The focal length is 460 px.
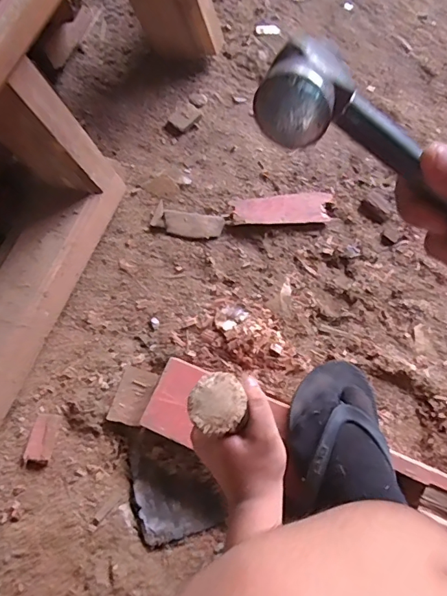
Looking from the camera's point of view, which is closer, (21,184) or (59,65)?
(21,184)

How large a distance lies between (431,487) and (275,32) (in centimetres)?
77.9

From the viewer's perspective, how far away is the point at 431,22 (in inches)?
32.73

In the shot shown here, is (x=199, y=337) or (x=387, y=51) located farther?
(x=387, y=51)

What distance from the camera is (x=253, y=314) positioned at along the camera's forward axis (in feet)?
2.200

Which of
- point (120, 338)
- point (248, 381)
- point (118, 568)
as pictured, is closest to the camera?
point (248, 381)

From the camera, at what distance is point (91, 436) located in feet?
2.061

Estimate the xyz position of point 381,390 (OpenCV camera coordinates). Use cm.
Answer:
(21.8, 12.8, 63.7)

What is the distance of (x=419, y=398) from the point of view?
62.8cm

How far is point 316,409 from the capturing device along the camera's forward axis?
544 mm

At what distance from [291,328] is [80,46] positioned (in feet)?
2.023

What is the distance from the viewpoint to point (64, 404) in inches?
25.36

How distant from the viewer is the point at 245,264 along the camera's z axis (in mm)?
702

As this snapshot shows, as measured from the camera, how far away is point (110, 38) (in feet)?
2.721

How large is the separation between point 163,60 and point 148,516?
728mm

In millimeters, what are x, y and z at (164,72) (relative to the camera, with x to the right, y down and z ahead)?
(-103, -391, 803)

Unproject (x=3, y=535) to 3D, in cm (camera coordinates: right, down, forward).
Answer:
(-28.2, 30.4, 59.2)

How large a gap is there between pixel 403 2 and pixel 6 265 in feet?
2.732

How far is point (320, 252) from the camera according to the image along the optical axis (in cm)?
70.5

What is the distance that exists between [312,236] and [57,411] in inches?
17.70

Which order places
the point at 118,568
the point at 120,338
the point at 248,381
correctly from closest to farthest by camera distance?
the point at 248,381, the point at 118,568, the point at 120,338

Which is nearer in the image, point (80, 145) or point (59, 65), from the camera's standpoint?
point (80, 145)

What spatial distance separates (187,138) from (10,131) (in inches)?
11.14
